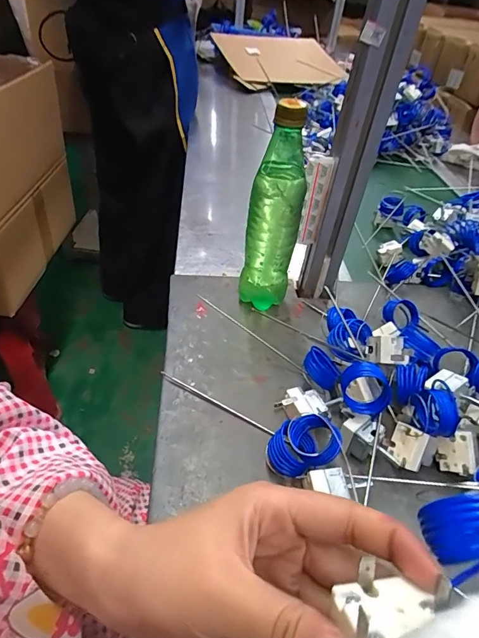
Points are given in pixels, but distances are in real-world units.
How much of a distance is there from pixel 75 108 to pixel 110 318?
0.764 m

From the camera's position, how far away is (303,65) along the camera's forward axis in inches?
47.72

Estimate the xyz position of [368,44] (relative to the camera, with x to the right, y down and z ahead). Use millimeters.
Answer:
(120, -255, 380)

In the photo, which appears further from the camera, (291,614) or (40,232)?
(40,232)

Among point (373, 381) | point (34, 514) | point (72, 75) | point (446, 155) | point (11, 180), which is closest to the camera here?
point (34, 514)

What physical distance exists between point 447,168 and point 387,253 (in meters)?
0.562

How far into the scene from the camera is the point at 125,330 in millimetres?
1646

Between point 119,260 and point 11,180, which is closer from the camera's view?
point 11,180

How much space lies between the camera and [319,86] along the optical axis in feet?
4.063

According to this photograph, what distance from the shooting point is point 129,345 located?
163.3 centimetres

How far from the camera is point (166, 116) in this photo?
3.382 feet

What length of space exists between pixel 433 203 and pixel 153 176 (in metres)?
0.742

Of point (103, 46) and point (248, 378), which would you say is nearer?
point (248, 378)

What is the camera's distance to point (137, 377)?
1610mm

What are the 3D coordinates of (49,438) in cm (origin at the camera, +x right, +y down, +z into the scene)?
(-13.9, 8.8, 30.0)

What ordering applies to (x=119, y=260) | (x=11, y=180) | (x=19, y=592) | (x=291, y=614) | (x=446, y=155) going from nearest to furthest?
(x=291, y=614), (x=19, y=592), (x=11, y=180), (x=446, y=155), (x=119, y=260)

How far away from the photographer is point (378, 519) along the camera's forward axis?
164mm

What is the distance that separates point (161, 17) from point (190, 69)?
0.116 metres

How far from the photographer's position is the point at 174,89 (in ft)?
3.284

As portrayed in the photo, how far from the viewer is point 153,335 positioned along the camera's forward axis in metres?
1.595

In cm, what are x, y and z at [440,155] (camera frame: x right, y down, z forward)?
(51.9, -42.4, 106.1)

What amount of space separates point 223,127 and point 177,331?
1312 mm

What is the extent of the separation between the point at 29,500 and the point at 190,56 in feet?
3.394
